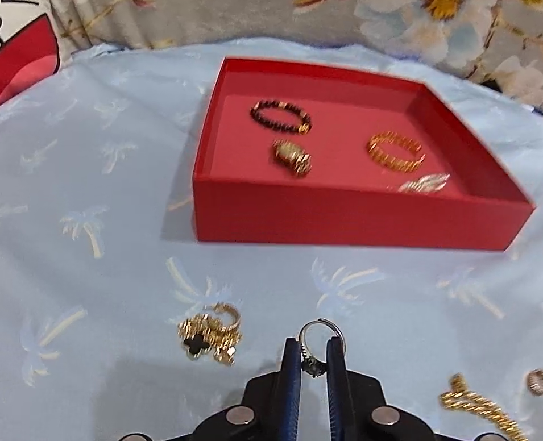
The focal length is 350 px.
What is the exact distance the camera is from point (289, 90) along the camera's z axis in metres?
0.385

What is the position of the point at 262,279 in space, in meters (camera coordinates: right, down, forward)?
(-0.005, 0.034, 0.198)

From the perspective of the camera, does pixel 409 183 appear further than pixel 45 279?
Yes

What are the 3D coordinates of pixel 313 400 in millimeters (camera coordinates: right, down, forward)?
(18, 83, 146)

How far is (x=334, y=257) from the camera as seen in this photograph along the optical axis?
8.53 inches

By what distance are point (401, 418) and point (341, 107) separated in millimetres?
371

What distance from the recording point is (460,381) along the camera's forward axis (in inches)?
6.04

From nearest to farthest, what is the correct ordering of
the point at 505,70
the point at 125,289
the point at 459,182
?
1. the point at 125,289
2. the point at 459,182
3. the point at 505,70

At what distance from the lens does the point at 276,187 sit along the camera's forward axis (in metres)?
0.189

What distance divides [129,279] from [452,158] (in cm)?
31.3

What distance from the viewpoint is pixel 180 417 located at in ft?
0.438

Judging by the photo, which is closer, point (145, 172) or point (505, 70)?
point (145, 172)

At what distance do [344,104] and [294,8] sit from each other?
0.203 metres

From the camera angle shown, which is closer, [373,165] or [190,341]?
[190,341]

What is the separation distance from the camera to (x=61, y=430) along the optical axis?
0.118 metres

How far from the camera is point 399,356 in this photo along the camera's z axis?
0.166m

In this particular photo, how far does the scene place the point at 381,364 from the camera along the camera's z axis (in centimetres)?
16.2

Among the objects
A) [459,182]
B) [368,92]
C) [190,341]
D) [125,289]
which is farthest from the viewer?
[368,92]

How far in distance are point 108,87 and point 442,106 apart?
1.260 feet

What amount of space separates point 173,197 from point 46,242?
0.098 metres

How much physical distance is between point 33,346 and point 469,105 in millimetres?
540

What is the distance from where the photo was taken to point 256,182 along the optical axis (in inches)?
7.35

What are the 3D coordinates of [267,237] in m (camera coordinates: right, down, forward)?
(-0.002, 0.011, 0.215)
